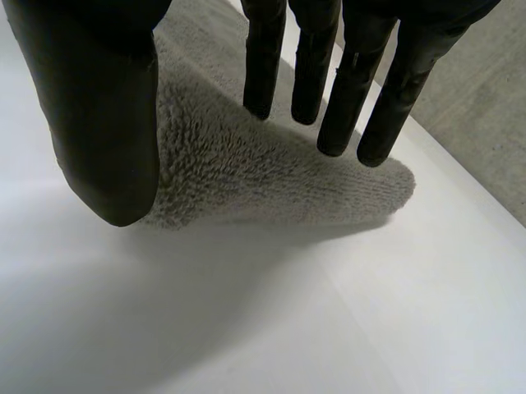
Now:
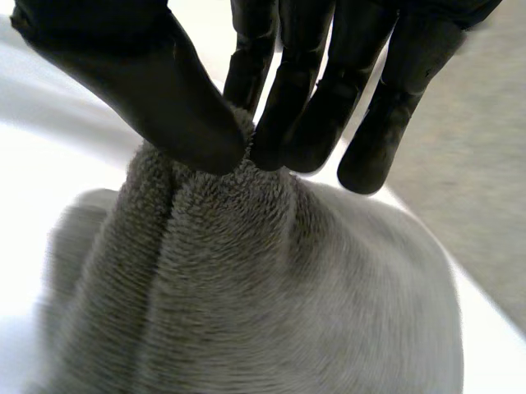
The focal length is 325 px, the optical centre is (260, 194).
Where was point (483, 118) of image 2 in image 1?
out of view
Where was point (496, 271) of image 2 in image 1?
[457, 105]
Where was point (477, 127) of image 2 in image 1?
out of view
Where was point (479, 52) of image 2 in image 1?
out of view
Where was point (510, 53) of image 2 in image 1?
out of view
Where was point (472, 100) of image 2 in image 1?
out of view
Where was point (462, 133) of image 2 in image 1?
out of view
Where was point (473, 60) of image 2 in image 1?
out of view
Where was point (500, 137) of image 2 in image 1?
out of view
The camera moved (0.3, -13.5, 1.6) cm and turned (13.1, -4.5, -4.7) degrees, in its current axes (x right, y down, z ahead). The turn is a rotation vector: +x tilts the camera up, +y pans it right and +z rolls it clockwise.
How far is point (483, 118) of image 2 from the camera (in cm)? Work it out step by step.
Match in image 1: out of view, so can't triangulate
Estimated depth: about 62.2 cm
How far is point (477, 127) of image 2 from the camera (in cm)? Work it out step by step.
Match in image 1: out of view, so can't triangulate
Estimated depth: about 62.8 cm
